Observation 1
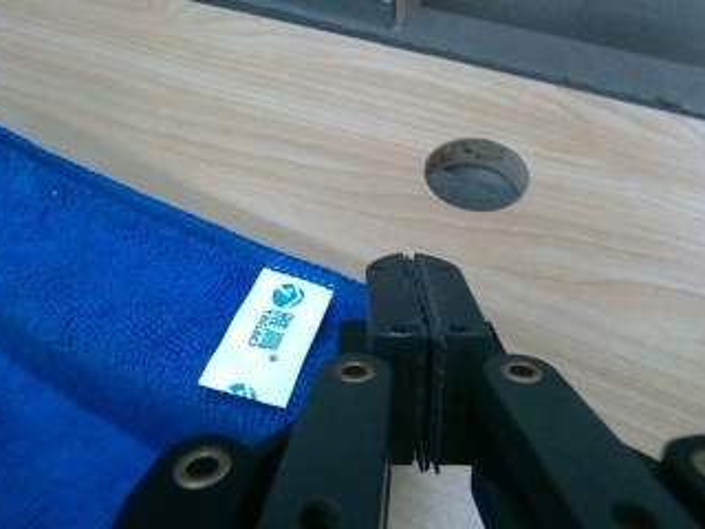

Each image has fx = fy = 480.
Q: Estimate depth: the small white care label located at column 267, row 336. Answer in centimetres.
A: ~17.2 centimetres.
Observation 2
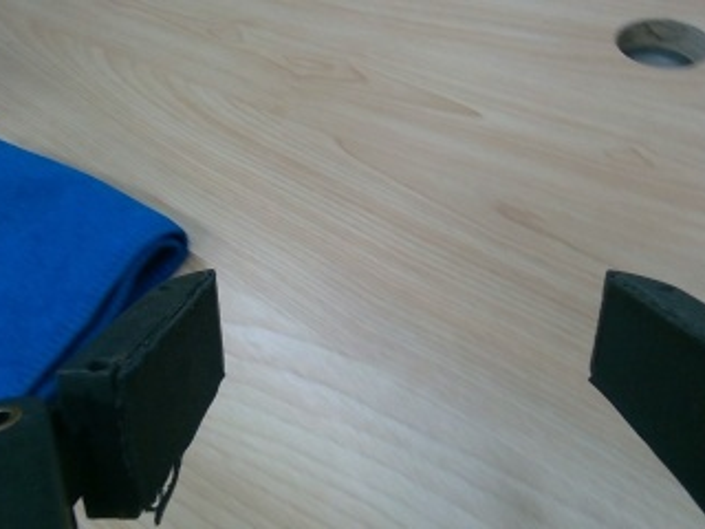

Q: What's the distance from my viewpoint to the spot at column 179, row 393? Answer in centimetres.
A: ~7.8 centimetres.
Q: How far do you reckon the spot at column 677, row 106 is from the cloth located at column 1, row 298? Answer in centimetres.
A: ~31.8 centimetres.
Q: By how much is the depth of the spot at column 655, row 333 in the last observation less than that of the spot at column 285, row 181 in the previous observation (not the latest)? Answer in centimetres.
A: 15.4 centimetres.
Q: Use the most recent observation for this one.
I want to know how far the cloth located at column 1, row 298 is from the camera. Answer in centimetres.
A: ~19.3 centimetres.
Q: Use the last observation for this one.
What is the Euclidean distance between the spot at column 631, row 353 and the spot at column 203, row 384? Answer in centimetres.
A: ~7.8 centimetres.
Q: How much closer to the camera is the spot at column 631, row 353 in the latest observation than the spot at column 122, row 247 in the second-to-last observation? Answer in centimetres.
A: 11.9 centimetres.
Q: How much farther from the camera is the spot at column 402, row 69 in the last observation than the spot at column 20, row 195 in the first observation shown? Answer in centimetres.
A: 4.6 centimetres.
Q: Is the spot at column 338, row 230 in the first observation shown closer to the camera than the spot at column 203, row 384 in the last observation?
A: Nope.
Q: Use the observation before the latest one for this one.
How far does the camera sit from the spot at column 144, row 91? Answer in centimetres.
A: ~28.2 centimetres.
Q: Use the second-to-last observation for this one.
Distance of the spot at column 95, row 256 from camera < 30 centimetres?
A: Yep.
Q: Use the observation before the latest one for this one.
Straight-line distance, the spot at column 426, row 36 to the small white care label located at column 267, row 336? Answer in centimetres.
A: ~137.6 centimetres.
